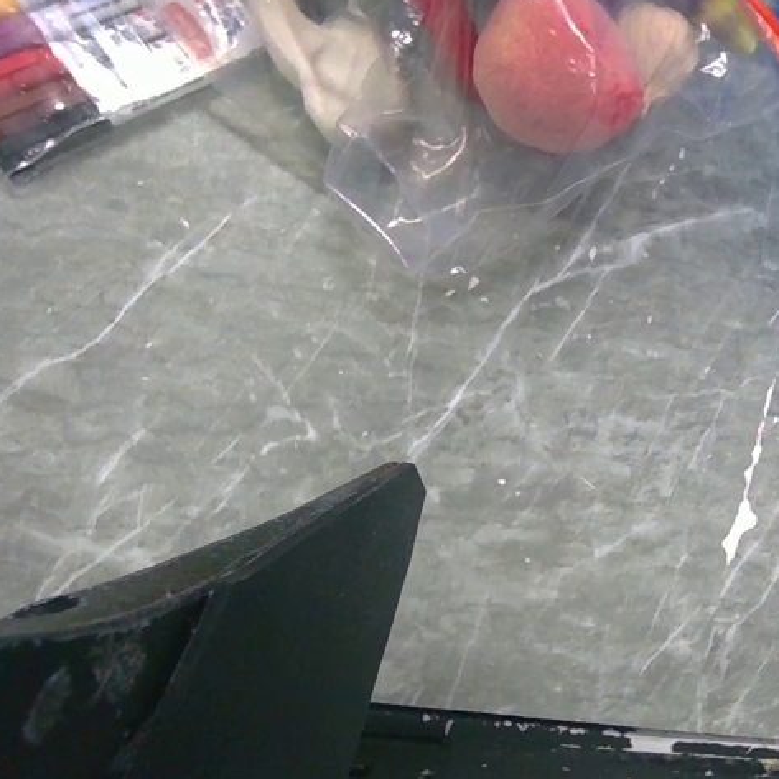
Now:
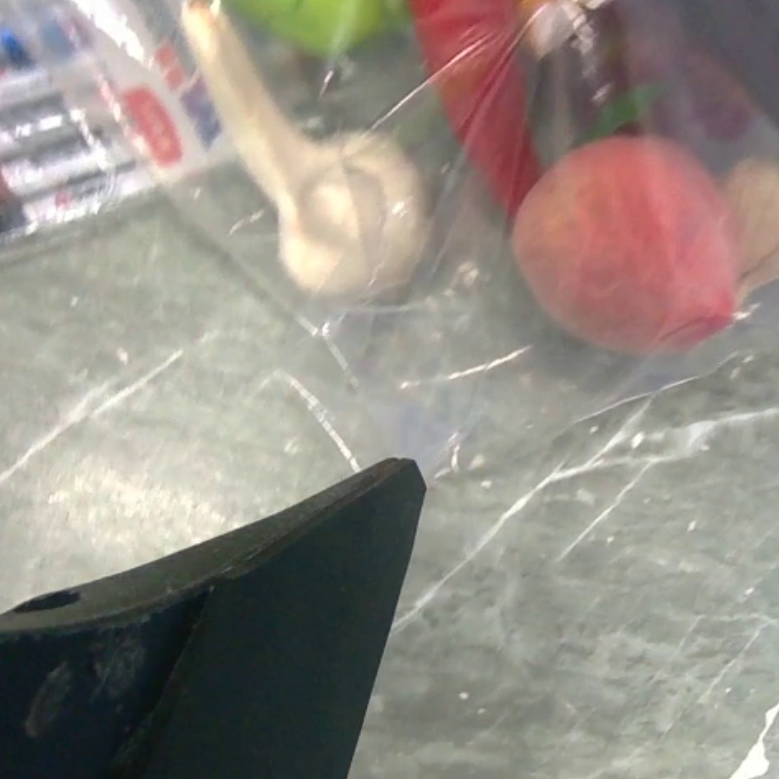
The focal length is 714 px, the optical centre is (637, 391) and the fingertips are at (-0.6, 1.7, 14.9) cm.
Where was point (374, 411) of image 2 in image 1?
[386, 247]
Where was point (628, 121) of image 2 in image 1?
out of view
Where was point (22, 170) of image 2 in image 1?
[92, 76]
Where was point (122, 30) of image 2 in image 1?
out of view
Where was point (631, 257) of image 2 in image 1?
[565, 53]
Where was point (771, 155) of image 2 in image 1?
out of view
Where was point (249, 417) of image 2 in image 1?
[291, 263]
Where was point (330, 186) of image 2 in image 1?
[333, 53]
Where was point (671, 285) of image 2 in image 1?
[597, 71]
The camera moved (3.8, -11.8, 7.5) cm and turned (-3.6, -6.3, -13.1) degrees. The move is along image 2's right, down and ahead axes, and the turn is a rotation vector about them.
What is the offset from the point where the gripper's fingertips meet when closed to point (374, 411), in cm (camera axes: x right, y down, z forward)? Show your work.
Same point in image 1: (386, 247)
Lens distortion: small
With the camera's turn undone = (386, 247) rotated by (3.6, 6.3, 13.1) degrees = (510, 161)
Shift in y = 161 − 411 = -250 px
Pixels from centre = 161 − 391 = -230 px
Depth = (focal length × move down − pixels from centre × move ahead) ÷ shift = (714 × (-11.8) − (-230) × 7.5) ÷ (-250) = (-8425.2 − (-1725)) ÷ (-250) = -6700.2 ÷ (-250) = 26.8 cm
Right of the camera = (x − centre x) × depth ÷ focal length = (374 − 637) × 26.8 ÷ 714 = -9.9 cm
Down from the camera = (y − centre y) × depth ÷ focal length = (411 − 391) × 26.8 ÷ 714 = 0.8 cm
Offset = (right, down, depth) − fingertips = (-9.9, 0.8, 26.8) − (-0.6, 1.7, 14.9) = (-9.3, -0.9, 11.9) cm
Is that point where the fingertips would close? no
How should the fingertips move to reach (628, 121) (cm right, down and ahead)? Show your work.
Same point in image 1: out of view, so can't triangulate
Estimated depth ≈ 21.1 cm
Right of the camera = (x − centre x) × depth ÷ focal length = (628 − 637) × 21.1 ÷ 714 = -0.3 cm
Down from the camera = (y − centre y) × depth ÷ focal length = (121 − 391) × 21.1 ÷ 714 = -8.0 cm
Offset = (right, down, depth) − fingertips = (-0.3, -8.0, 21.1) − (-0.6, 1.7, 14.9) = (0.3, -9.7, 6.2) cm
Is that point where the fingertips would close? no
